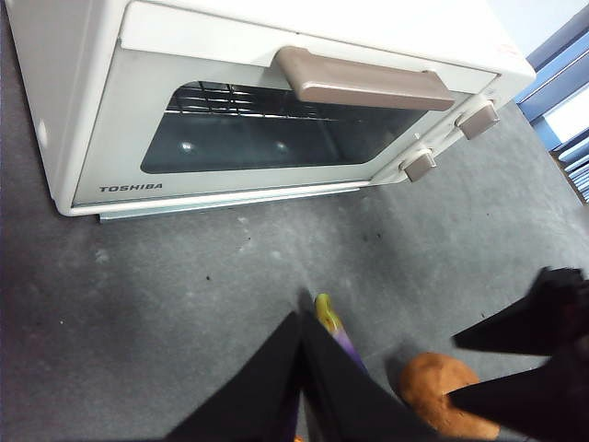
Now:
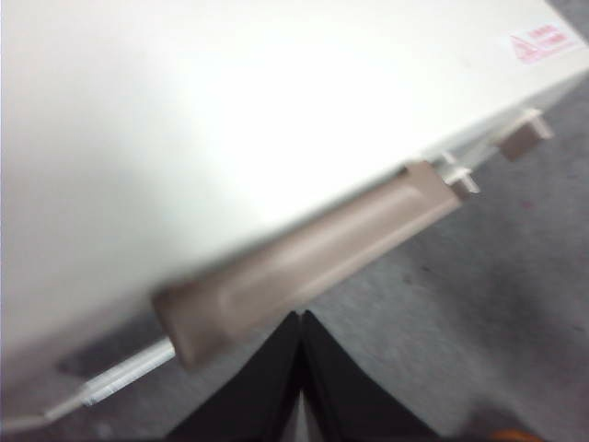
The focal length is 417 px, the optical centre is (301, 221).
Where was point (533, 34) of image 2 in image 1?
[504, 46]
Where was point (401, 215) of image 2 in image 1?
[423, 92]
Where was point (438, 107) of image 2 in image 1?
[451, 43]
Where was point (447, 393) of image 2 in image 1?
[385, 331]
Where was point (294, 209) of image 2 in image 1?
[368, 48]
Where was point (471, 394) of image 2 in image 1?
[403, 338]
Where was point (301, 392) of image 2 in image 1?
on the gripper
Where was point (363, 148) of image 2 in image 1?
[411, 36]
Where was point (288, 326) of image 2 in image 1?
on the gripper
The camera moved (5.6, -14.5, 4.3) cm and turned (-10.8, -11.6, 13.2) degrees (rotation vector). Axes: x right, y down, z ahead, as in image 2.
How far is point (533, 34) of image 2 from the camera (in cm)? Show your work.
Same point in image 1: (504, 46)
Lens distortion: small
With the camera's turn undone = (504, 46) rotated by (10.8, 11.6, -13.2) degrees = (586, -155)
Shift in y = -155 - 34 = -189 px
Pixels from centre = -155 - 221 = -376 px
Depth = (focal length * move down - pixels from centre * move ahead) / shift = (417 * (-14.5) - (-376) * 4.3) / (-189) = (-6046.5 - (-1616.8)) / (-189) = -4429.7 / (-189) = 23.4 cm
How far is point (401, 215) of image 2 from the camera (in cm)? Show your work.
Same point in image 1: (423, 92)
Lens distortion: small
With the camera's turn undone = (423, 92) rotated by (10.8, 11.6, -13.2) degrees = (488, -56)
Shift in y = -56 - 215 = -271 px
Pixels from centre = -56 - 221 = -277 px
Depth = (focal length * move down - pixels from centre * move ahead) / shift = (417 * (-14.5) - (-277) * 4.3) / (-271) = (-6046.5 - (-1191.1)) / (-271) = -4855.4 / (-271) = 17.9 cm
